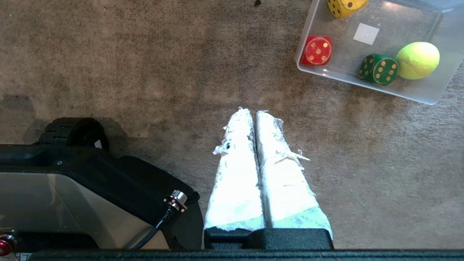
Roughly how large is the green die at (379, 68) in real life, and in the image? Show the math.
True size ~ 4.9 cm
Endpoints: (375, 83), (383, 55)
Size in the image = sqrt((383 - 375)**2 + (83 - 55)**2) = 29 px
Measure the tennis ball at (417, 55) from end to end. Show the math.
True size ~ 6.3 cm
Endpoints: (415, 42), (421, 77)
Size in the image = sqrt((421 - 415)**2 + (77 - 42)**2) = 36 px
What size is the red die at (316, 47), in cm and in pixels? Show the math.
True size ~ 4.7 cm
Endpoints: (315, 65), (318, 36)
Size in the image = sqrt((318 - 315)**2 + (65 - 36)**2) = 29 px
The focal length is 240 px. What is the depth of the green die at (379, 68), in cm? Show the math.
Depth = focal length * true size / size in the image = 240 * 4.9 / 29 = 40.6 cm
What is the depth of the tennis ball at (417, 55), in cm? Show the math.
Depth = focal length * true size / size in the image = 240 * 6.3 / 36 = 42.0 cm
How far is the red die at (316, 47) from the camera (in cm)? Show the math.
Depth = focal length * true size / size in the image = 240 * 4.7 / 29 = 38.9 cm
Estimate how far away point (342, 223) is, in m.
0.603
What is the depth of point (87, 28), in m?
0.455
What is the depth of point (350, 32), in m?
0.439
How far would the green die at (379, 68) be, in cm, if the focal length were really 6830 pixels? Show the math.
Depth = focal length * true size / size in the image = 6830 * 4.9 / 29 = 1154.0 cm
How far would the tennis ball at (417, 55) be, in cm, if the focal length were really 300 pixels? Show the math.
Depth = focal length * true size / size in the image = 300 * 6.3 / 36 = 52.5 cm
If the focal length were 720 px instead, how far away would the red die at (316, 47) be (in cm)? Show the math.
Depth = focal length * true size / size in the image = 720 * 4.7 / 29 = 116.7 cm
